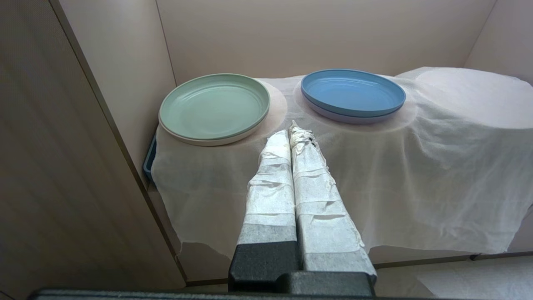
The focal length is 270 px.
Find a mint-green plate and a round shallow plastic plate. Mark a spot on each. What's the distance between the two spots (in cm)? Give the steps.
Mint-green plate: at (213, 108), depth ≈ 49.6 cm
Round shallow plastic plate: at (352, 93), depth ≈ 53.9 cm
Gap across the image ≈ 27.5 cm
Depth gap = 53.9 − 49.6 = 4.3 cm
Total distance = √(gap across the image² + depth gap²) = √(27.5² + 4.3²) = 27.8 cm
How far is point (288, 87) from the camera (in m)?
0.57
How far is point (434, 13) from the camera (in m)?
0.65
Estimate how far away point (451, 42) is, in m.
0.70
